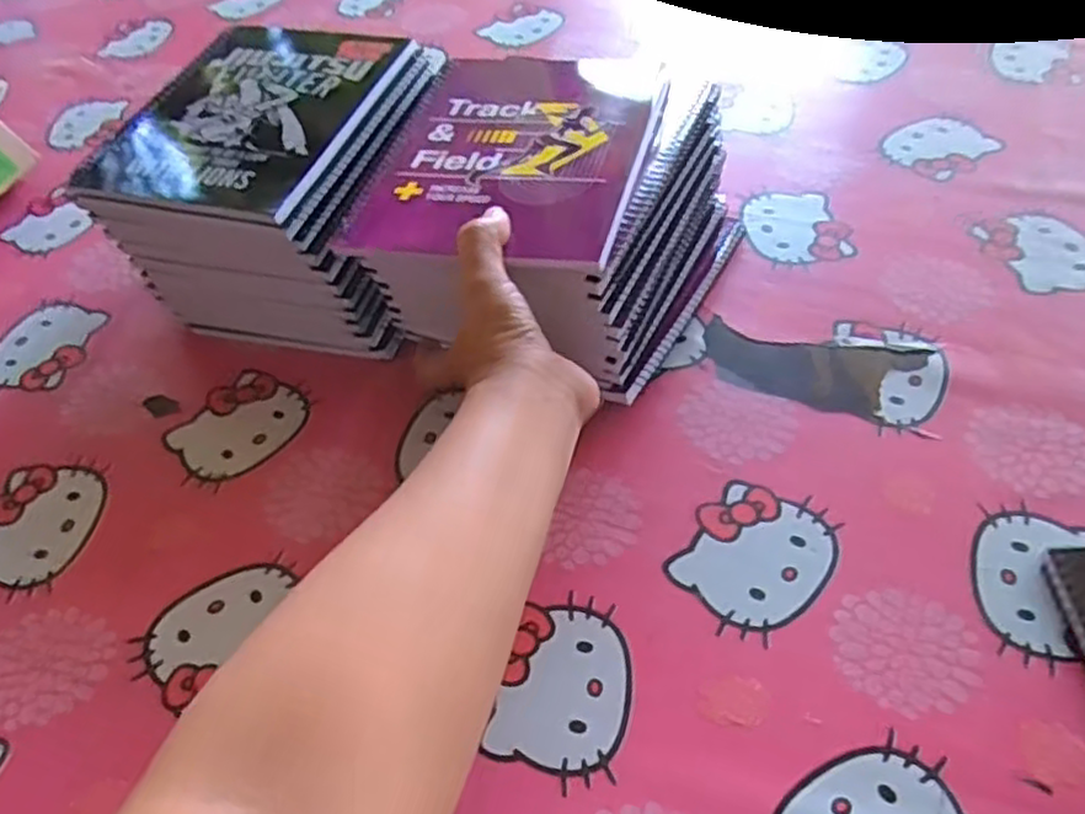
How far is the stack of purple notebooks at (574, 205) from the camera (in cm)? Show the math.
Edge pixels: (336, 234), (743, 234)
Real span: about 25.7 cm
Span in pixels = 743 - 336 = 407 px
Focal length: about 800 px
Depth = focal length * real span / span in pixels = 800 * 25.7 / 407 = 50.5 cm
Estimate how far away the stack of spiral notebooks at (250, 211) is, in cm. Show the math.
Edge pixels: (67, 193), (434, 69)
Real span: about 26.9 cm
Span in pixels = sqrt((434 - 67)^2 + (193 - 69)^2) = 387 px
Depth = focal length * real span / span in pixels = 800 * 26.9 / 387 = 55.6 cm
